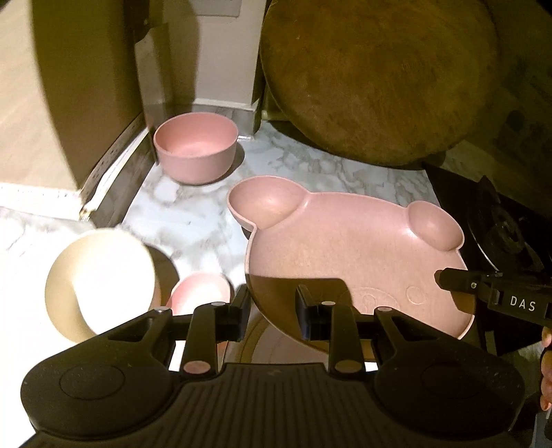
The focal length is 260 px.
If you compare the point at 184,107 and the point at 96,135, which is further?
the point at 184,107

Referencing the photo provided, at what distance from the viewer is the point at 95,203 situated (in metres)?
0.22

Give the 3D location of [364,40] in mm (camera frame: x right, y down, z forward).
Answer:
(116, -242, 250)

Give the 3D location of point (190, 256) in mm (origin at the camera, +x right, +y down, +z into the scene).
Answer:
(-88, 28, 266)

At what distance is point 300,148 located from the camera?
414 millimetres

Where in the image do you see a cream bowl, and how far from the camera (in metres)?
(98,283), 0.224 metres

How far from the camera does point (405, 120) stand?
0.34m

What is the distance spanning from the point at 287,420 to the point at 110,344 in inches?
2.19

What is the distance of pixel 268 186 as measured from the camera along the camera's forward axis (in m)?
0.22

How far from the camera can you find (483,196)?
0.40 m

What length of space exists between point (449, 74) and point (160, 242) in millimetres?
449

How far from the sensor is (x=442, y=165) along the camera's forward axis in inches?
19.45

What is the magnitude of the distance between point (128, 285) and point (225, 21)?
352 millimetres

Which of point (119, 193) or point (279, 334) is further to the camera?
point (119, 193)

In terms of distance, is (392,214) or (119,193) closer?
(392,214)

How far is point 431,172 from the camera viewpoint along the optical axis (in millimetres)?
453

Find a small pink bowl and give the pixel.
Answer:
(202, 291)

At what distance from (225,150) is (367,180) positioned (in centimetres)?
23.3

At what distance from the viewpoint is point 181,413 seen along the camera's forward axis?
42mm

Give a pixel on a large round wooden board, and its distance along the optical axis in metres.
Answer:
(375, 79), 0.295 metres

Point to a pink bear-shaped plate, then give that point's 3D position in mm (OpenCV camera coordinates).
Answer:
(348, 248), at (65, 16, 217)
